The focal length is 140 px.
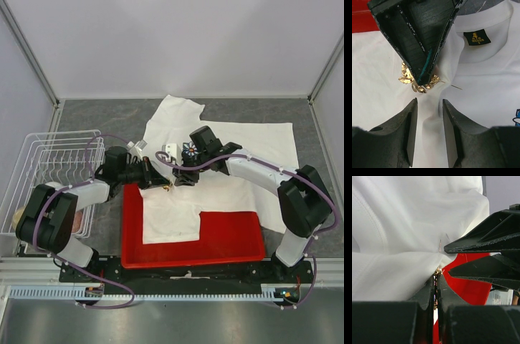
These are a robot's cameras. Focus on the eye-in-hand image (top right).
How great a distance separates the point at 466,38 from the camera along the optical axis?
0.245m

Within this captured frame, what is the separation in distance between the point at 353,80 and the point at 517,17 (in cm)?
31.7

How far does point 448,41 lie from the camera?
160 millimetres

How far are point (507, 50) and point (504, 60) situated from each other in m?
0.019

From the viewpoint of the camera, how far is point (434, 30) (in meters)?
0.119

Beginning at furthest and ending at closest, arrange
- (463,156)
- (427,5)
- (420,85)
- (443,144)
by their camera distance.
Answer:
(443,144)
(420,85)
(427,5)
(463,156)

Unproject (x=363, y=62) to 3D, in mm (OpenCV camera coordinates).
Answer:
(-129, -38, 239)

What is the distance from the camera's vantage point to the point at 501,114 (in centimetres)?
24.8

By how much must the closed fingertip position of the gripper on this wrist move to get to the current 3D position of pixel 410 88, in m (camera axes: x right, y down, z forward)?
(-0.035, -0.015, 0.072)

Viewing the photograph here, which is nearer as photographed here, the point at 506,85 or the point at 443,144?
the point at 443,144

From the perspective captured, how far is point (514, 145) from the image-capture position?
32 mm

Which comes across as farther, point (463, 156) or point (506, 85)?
point (506, 85)

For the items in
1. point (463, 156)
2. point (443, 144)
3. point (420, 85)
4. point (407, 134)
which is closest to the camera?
point (463, 156)

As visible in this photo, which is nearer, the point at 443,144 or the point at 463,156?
the point at 463,156

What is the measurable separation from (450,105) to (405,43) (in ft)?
0.234

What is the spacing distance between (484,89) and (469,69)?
0.046m

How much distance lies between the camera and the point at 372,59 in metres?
0.236

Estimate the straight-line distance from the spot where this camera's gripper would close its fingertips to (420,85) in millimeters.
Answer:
23

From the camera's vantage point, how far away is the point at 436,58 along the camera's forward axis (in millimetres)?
135

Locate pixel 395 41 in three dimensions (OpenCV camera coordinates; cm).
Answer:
(-3.7, -3.9, 12.4)

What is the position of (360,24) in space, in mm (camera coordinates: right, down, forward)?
(-136, -107, 240)

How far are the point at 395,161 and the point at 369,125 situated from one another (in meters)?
0.200

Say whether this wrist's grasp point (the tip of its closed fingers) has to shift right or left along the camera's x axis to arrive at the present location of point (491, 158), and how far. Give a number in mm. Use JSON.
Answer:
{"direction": "right", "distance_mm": 22}

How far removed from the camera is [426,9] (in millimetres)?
110

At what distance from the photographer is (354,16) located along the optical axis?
0.234 m

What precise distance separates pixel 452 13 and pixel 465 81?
0.152 meters

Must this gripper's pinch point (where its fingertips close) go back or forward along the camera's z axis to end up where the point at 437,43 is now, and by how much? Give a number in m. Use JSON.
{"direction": "back", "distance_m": 0.023}
